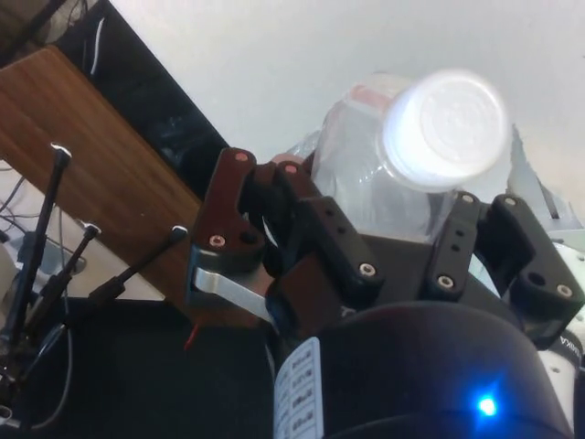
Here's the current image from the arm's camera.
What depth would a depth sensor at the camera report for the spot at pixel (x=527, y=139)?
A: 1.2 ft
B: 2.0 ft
B
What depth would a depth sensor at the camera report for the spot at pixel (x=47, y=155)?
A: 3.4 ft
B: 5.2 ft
A
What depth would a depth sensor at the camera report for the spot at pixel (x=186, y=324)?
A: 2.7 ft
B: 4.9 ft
B
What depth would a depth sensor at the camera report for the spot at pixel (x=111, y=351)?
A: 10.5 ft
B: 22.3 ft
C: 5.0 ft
C
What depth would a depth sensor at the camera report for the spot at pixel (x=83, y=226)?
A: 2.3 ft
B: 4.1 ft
B
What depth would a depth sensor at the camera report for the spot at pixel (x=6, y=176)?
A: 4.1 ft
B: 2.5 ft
A
